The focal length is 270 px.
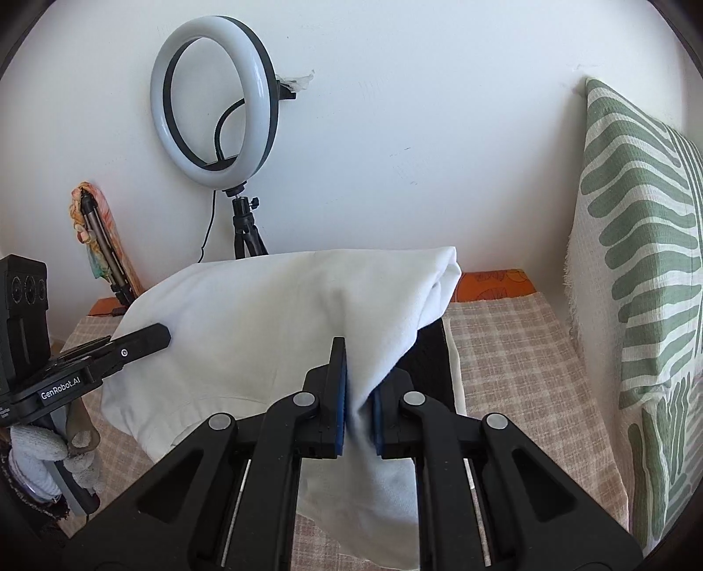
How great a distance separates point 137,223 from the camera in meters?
0.428

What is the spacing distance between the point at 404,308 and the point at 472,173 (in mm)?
362

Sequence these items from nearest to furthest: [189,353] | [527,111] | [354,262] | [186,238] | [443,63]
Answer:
[354,262]
[189,353]
[443,63]
[527,111]
[186,238]

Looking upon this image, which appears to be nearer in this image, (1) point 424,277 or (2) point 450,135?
(1) point 424,277

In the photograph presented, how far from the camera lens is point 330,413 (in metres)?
0.073

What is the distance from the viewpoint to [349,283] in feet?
0.426

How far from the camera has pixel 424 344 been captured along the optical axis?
0.262m

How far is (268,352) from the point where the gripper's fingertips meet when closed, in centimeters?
6.8

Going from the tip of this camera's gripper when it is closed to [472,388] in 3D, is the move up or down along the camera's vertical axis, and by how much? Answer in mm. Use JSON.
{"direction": "down", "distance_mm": 109}

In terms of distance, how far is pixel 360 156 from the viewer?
36.9cm

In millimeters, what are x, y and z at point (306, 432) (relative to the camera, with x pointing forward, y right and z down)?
(67, -13, 44)

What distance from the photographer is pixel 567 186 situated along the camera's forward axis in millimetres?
361

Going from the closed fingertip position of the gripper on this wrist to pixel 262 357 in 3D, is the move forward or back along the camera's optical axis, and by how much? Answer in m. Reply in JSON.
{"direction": "forward", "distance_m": 0.037}

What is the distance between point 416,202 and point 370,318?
346 millimetres

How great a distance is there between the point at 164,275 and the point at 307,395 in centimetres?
60.5

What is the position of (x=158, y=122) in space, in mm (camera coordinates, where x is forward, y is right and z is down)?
(286, -299, -238)

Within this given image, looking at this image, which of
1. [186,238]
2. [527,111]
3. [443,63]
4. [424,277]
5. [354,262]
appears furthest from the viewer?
[186,238]

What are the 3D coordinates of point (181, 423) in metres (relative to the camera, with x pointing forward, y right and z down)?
(0.149, -0.127, 0.109)

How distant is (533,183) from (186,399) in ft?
1.784

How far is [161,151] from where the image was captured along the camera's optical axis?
1.125 ft

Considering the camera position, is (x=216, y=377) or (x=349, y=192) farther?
(x=349, y=192)

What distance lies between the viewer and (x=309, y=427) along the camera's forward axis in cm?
6.9

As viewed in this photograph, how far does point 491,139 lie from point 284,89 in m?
0.307

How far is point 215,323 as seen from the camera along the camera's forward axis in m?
0.174

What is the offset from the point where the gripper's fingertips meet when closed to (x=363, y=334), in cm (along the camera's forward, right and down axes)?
(-2.7, 0.3, -1.4)

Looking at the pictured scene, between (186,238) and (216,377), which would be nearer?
(216,377)

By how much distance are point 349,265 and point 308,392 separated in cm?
7.6
